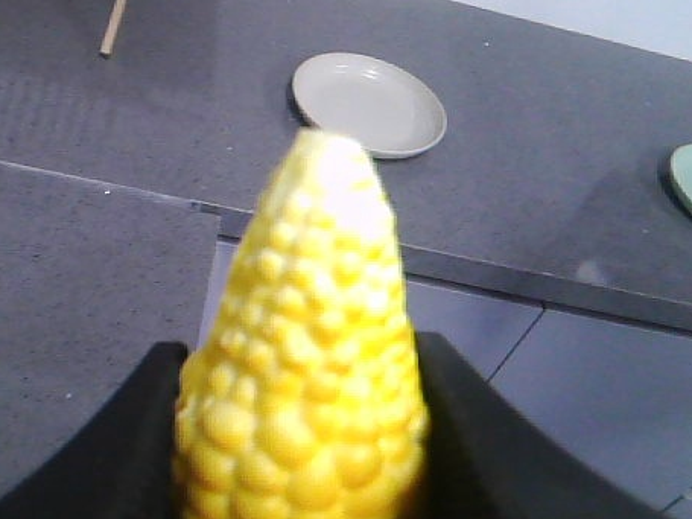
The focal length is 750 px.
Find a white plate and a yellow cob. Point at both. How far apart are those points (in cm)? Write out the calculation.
White plate: at (353, 95), depth ≈ 97.6 cm
Yellow cob: at (303, 413), depth ≈ 9.3 cm
Offset across the image ≈ 16.5 cm
Depth offset = 97.6 - 9.3 = 88.3 cm
Total distance = sqrt(offset across the image^2 + depth offset^2) = sqrt(16.5^2 + 88.3^2) = 89.8 cm
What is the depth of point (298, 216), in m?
0.098
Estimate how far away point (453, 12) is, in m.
1.234
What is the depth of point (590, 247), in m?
0.888
